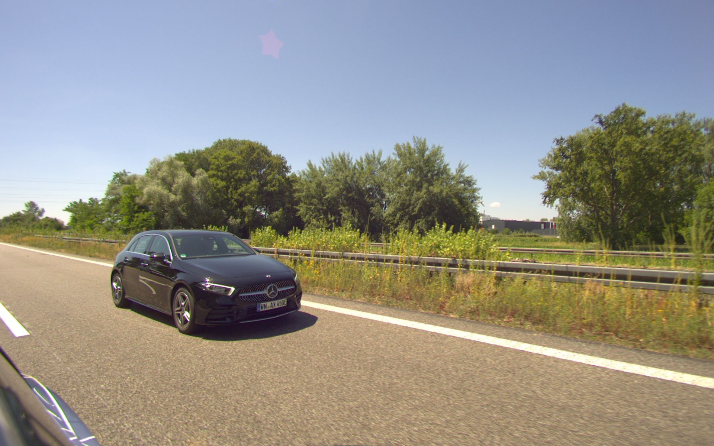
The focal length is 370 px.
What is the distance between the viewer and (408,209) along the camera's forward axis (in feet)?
124

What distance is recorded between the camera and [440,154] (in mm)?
36270

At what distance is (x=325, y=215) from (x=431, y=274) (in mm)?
37561

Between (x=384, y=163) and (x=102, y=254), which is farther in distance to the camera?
(x=384, y=163)

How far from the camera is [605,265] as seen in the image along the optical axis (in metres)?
6.13

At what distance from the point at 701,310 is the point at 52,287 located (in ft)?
42.5

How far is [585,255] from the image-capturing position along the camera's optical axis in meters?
6.51

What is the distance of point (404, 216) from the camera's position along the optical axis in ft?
131

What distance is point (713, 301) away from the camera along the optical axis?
5.34 m

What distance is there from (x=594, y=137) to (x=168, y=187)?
8106 cm

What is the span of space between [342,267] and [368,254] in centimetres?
73

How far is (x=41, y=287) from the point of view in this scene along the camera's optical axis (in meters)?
9.41

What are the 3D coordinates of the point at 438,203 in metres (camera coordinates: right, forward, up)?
(8.13, 34.57, 1.64)

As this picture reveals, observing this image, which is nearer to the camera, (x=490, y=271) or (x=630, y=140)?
(x=490, y=271)

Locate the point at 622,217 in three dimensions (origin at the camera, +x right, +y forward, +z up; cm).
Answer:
(4433, 6073, 69)

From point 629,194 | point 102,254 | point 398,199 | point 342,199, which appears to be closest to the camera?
point 102,254

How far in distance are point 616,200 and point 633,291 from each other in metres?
70.3

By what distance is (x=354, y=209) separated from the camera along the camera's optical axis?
43.0 metres

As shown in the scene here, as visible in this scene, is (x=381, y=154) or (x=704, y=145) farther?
(x=704, y=145)

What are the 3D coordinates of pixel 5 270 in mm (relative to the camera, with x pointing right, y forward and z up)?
(-13169, 14119, -1787)

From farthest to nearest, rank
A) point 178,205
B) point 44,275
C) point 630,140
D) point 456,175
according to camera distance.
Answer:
point 178,205 → point 630,140 → point 456,175 → point 44,275

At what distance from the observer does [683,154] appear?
2259 inches

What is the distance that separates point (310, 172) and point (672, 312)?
141 feet
